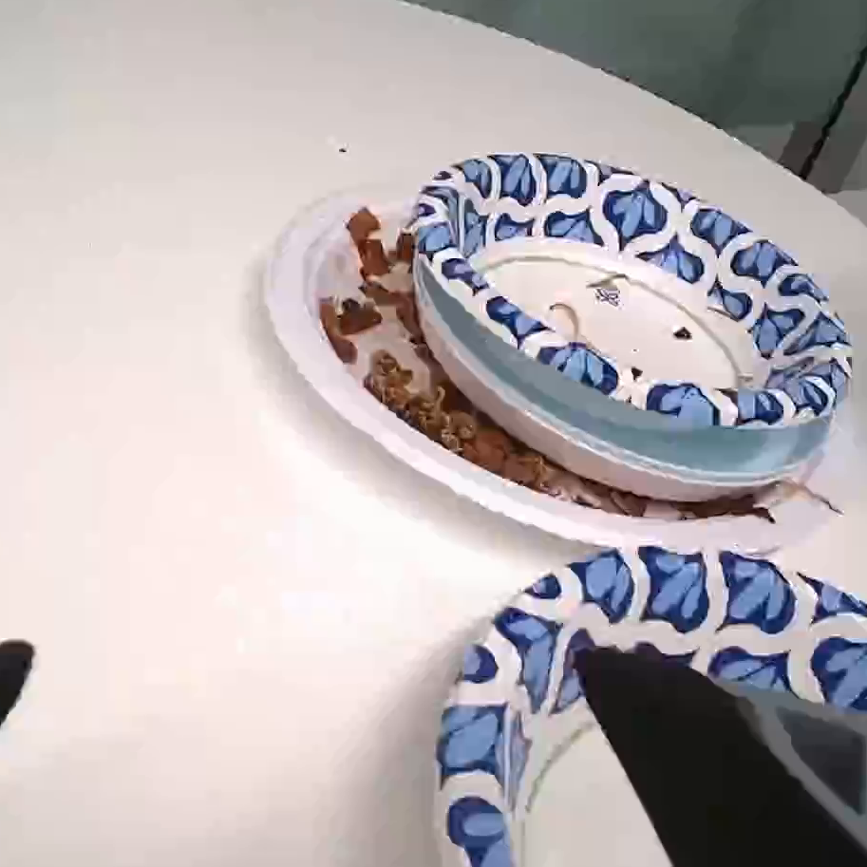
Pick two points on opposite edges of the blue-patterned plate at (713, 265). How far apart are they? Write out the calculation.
Actual size ≈ 17.3 cm
Opposite edges: (413, 210), (843, 395)
Size in the image = √((843 - 413)² + (395 - 210)²) = 468 px
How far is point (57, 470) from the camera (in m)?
0.303
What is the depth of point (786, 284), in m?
0.390
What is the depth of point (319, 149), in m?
0.533
